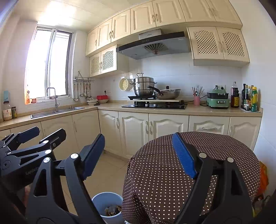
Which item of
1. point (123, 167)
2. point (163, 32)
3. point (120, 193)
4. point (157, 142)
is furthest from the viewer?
point (123, 167)

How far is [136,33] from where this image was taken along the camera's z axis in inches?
46.78

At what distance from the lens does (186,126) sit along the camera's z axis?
902 mm

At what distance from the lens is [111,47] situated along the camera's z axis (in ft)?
5.14

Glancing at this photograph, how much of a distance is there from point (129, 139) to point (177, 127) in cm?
63.1

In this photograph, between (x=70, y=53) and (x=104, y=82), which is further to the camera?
(x=104, y=82)

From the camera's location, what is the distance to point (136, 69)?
5.723ft

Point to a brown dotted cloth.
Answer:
(207, 151)

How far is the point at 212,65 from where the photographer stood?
1.10 metres

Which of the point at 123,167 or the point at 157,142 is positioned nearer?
the point at 157,142

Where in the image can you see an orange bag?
(263, 179)

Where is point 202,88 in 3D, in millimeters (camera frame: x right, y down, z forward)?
(846, -228, 1229)

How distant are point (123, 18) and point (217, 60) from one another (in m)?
1.43

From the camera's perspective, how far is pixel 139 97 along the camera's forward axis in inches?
53.92

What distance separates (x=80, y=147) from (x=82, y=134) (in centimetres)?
18.7

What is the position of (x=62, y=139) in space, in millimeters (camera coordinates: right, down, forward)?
(-109, 48, 120)

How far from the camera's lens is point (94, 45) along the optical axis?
1629 millimetres

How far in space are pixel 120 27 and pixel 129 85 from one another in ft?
3.27

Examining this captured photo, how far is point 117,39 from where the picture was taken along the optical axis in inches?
52.86
